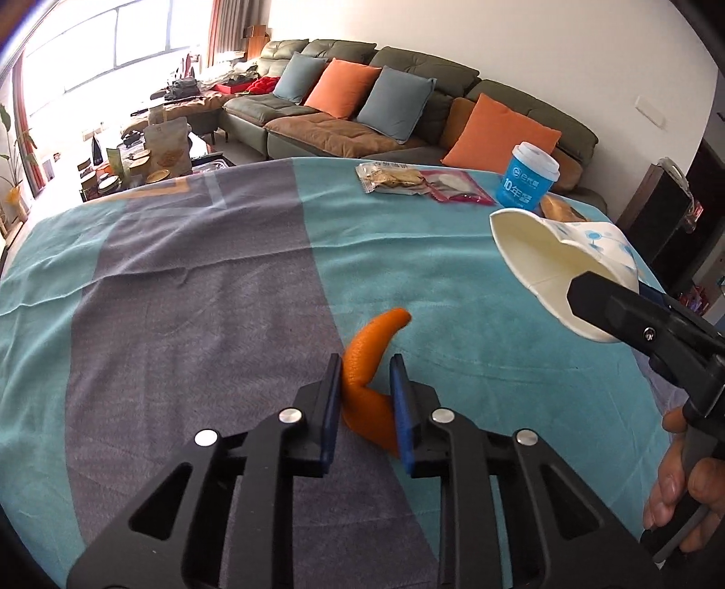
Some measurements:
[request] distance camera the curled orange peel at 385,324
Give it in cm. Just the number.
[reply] 12.6
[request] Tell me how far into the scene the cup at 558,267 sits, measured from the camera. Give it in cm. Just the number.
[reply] 10.0
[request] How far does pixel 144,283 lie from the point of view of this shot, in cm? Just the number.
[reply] 13.2
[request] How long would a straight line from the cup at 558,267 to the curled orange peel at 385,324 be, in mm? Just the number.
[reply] 83
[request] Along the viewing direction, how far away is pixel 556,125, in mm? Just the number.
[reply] 893
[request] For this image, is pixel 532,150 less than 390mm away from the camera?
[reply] Yep
